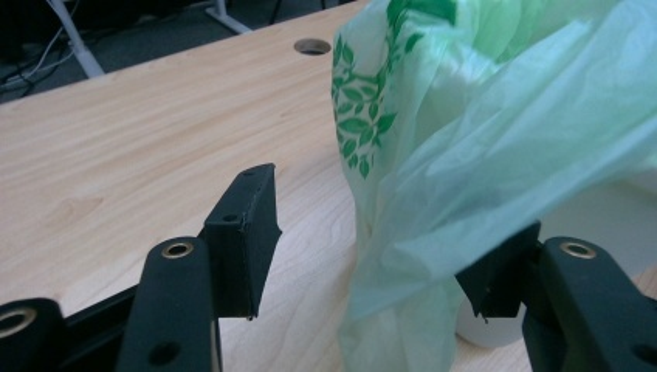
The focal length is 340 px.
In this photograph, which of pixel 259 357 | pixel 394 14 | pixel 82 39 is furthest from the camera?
pixel 82 39

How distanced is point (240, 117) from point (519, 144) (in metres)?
0.295

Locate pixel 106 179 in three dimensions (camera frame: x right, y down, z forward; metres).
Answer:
(-0.179, -0.005, 0.270)

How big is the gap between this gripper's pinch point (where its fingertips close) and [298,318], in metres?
0.122

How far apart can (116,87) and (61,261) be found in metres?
0.213

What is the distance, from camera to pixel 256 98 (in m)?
0.358

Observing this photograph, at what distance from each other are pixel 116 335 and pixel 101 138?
29.7 cm

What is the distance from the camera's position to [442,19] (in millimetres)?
115

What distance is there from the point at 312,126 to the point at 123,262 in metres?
0.197

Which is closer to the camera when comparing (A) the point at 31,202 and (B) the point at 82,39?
(A) the point at 31,202

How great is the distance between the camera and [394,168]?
0.370 feet

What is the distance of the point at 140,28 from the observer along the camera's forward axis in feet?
6.065

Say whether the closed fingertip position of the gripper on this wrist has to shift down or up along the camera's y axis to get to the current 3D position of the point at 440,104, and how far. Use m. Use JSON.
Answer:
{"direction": "up", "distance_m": 0.029}

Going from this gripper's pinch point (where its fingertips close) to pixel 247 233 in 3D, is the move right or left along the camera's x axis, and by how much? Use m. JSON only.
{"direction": "left", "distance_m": 0.029}

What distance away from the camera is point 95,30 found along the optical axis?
1754mm

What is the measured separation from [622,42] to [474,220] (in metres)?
0.053

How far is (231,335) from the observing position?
0.196 meters

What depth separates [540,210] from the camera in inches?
2.88

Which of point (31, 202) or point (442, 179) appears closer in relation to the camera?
point (442, 179)

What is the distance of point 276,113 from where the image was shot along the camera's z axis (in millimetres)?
342

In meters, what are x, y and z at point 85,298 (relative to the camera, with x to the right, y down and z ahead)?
(-0.149, 0.070, 0.205)

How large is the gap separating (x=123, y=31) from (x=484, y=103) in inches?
87.78

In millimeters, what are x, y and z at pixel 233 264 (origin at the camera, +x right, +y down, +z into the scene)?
(-22, 18, 78)

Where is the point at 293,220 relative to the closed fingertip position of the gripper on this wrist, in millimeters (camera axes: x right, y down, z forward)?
(-36, 20, 142)

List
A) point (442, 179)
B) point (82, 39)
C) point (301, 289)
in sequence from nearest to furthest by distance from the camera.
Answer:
point (442, 179)
point (301, 289)
point (82, 39)

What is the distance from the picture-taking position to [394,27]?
107mm
